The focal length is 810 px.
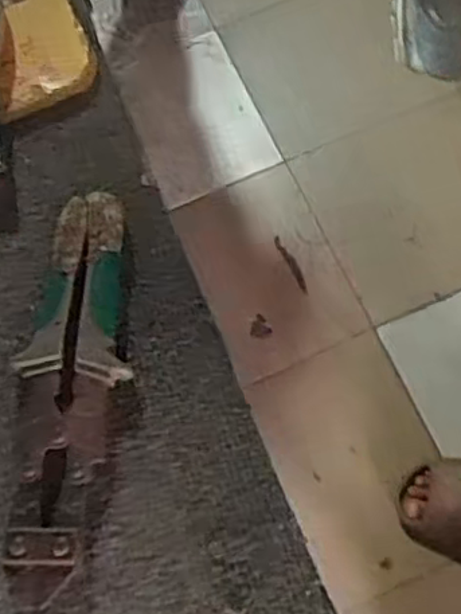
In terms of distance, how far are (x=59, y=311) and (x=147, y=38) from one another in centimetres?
146.5

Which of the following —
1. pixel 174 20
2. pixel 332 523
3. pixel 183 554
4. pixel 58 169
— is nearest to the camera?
pixel 183 554

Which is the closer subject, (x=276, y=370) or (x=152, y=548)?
(x=152, y=548)

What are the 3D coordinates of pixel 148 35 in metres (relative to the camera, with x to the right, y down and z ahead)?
(-0.185, -0.609, 1.768)

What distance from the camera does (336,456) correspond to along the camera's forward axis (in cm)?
143.2

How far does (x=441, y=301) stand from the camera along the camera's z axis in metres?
1.486

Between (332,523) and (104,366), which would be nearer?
(104,366)

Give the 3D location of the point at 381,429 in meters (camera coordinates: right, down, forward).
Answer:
(0.268, 0.215, 1.450)

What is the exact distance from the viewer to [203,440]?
418mm

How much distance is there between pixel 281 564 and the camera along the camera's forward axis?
15.49 inches

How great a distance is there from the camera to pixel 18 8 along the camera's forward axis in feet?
1.698

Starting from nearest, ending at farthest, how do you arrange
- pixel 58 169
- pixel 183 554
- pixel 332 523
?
pixel 183 554 < pixel 58 169 < pixel 332 523

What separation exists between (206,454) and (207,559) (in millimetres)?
49

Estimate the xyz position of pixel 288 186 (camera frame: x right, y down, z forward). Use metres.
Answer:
(0.119, -0.249, 1.641)

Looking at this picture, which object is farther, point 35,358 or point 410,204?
point 410,204

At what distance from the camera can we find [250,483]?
40.8 cm

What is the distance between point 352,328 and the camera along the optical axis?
4.997 feet

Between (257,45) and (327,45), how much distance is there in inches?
6.63

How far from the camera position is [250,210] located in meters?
1.625

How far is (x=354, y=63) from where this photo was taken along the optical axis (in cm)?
185.3

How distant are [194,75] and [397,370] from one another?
78.4 cm

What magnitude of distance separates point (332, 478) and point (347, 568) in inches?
5.59

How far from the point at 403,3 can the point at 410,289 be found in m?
1.273
